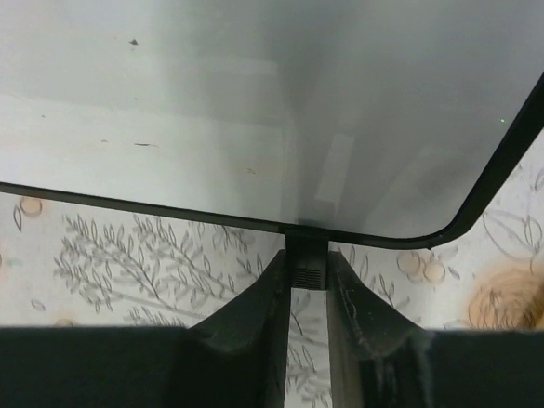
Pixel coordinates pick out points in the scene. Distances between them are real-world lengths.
The Euclidean distance from the spot at (293, 109) to the spot at (85, 106) measures 5.2 centimetres.
The distance from the camera to the spot at (356, 318) is 8.4 centimetres.
The spot at (293, 109) appears at a camera distance of 8.9 centimetres.
The camera's distance to the spot at (85, 106) comes out to 10.3 centimetres.
From where the picture was taken, the spot at (76, 151) is about 11.8 centimetres away.
Along the camera's viewing axis, the spot at (475, 324) is 14.5 centimetres out.
Seen from the camera, the spot at (128, 246) lies at a depth of 16.4 centimetres.
The distance from the camera to the spot at (106, 279) is 16.6 centimetres.
